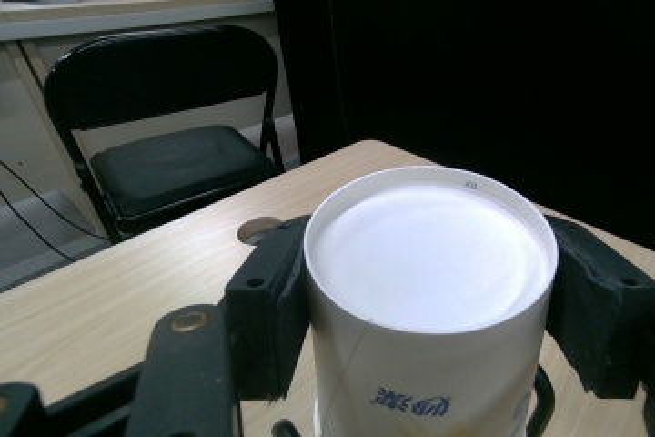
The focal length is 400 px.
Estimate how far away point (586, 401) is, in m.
0.266
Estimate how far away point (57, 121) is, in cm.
71.3
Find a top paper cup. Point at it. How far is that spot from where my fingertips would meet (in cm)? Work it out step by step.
Where the fingertips would meet: at (419, 244), depth: about 11.4 cm
Top paper cup: at (428, 301), depth: about 7.8 cm
Ahead = object depth - fingertip depth = 7.8 - 11.4 = -3.6 cm
Right of the fingertips: about -0.1 cm
Down from the fingertips: about 0.9 cm
Total distance = sqrt(ahead^2 + right^2 + down^2) = sqrt((-3.6)^2 + (-0.1)^2 + 0.9^2) = 3.7 cm
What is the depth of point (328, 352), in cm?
8.2
